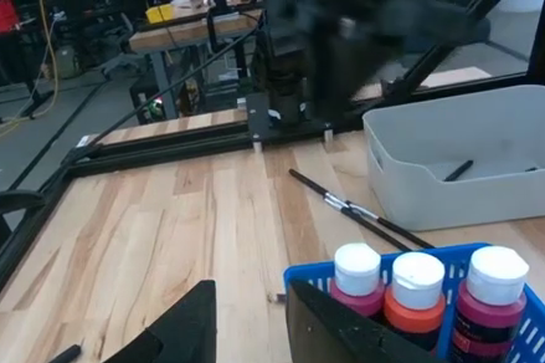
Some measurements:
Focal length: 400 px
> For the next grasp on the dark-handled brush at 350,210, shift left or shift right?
right
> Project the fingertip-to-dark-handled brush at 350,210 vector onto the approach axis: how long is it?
33 cm
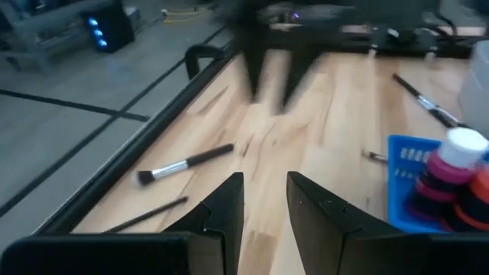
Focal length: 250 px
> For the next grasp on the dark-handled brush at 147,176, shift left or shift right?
left
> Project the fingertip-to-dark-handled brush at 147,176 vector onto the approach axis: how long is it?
19 cm
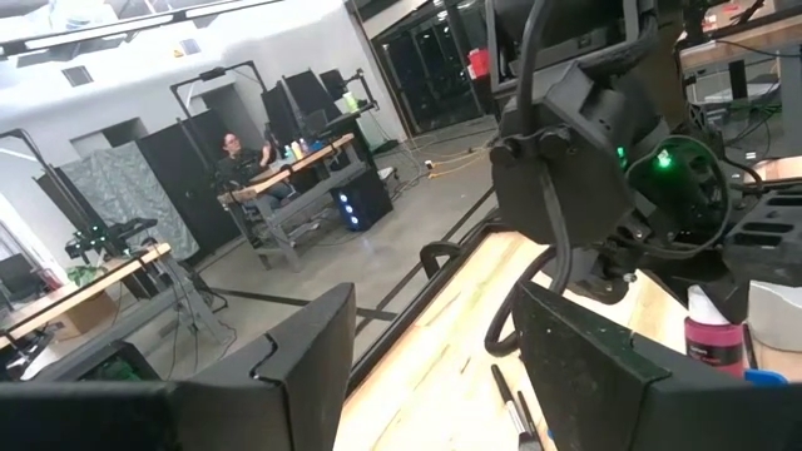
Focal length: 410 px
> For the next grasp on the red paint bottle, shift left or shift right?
right
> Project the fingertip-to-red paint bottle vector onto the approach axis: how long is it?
14 cm
